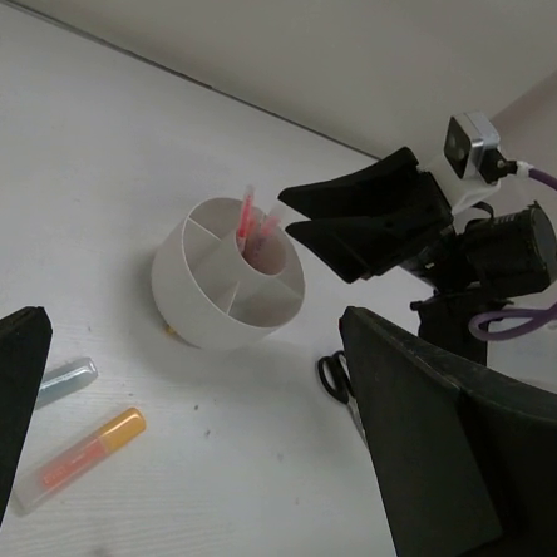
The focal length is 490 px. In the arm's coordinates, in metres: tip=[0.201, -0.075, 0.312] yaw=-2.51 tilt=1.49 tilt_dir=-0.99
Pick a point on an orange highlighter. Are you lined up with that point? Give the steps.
Orange highlighter: pixel (58, 472)
Where the gripper would land if lowered vertically: (2, 478)
Gap right in the picture ≈ 0.038 m
Gap up in the picture ≈ 0.007 m
Picture right, in the arm's axes = (cos(yaw), sin(yaw)) = (cos(-2.51), sin(-2.51)) = (-0.807, -0.590)
Picture up, in the arm's axes = (-sin(yaw), cos(yaw)) = (0.590, -0.807)
Move = gap right * picture right + gap up * picture up = 0.038 * (-0.807, -0.590) + 0.007 * (0.590, -0.807) = (-0.027, -0.028) m
Target = tip + move = (0.201, -0.075) + (-0.027, -0.028) = (0.174, -0.103) m
Length of the move = sqrt((-0.027)^2 + (-0.028)^2) = 0.039 m
Lined up (within 0.02 m)? 0.039 >= 0.02, so no
